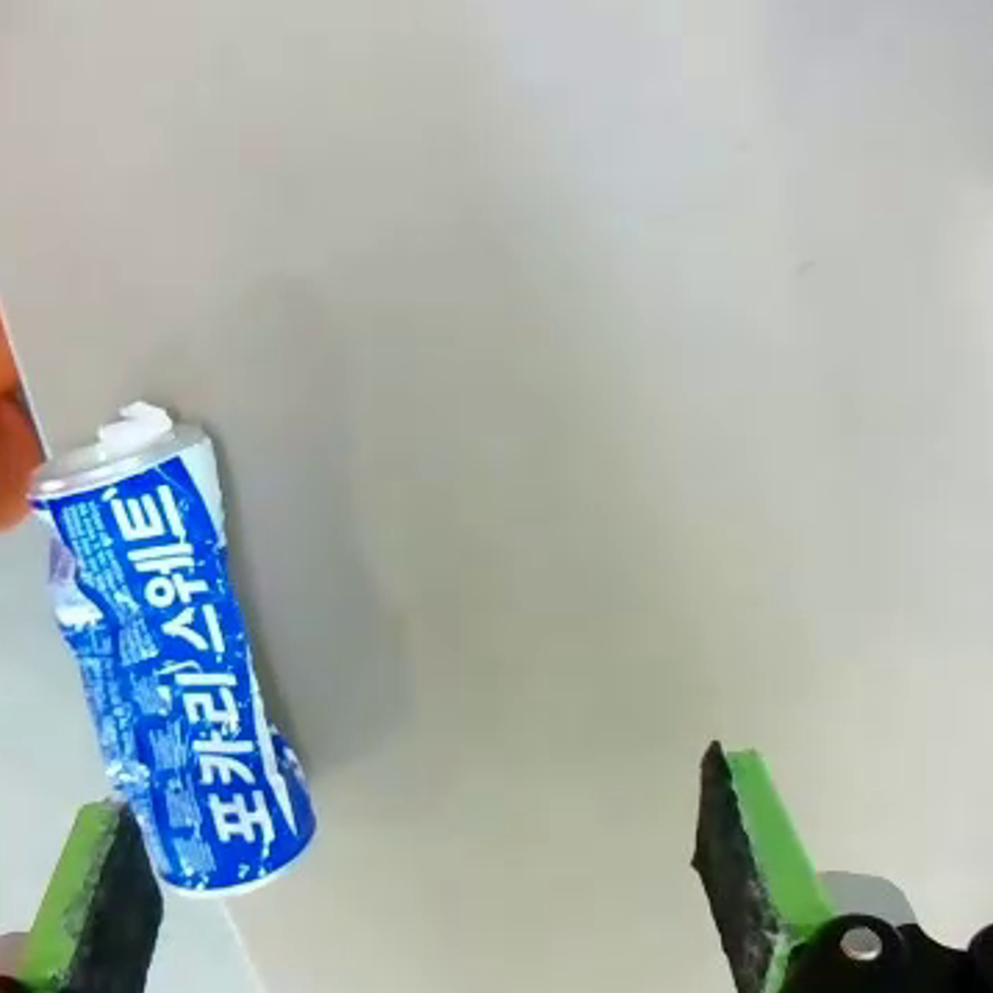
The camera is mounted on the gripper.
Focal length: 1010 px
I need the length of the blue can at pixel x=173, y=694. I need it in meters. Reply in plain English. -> In real life, the blue can at pixel x=173, y=694 is about 0.132 meters long.
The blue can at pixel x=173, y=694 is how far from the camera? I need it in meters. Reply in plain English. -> The blue can at pixel x=173, y=694 is at a depth of 0.258 meters.
